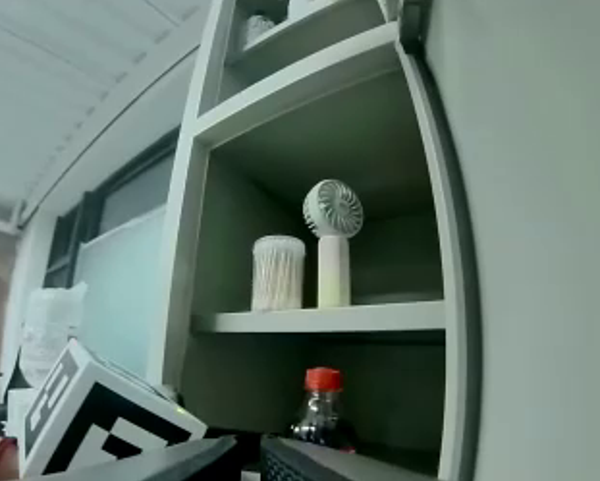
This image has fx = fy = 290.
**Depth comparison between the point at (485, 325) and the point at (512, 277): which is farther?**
The point at (485, 325) lies farther out.

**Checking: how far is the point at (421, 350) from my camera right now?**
Around 50.8 centimetres.

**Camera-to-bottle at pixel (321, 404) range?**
Close to 21.7 centimetres.

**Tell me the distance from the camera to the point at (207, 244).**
I'd say 35.6 centimetres.

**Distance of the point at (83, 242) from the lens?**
237.5 centimetres.

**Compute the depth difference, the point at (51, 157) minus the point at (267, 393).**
Looks like 190.6 centimetres.

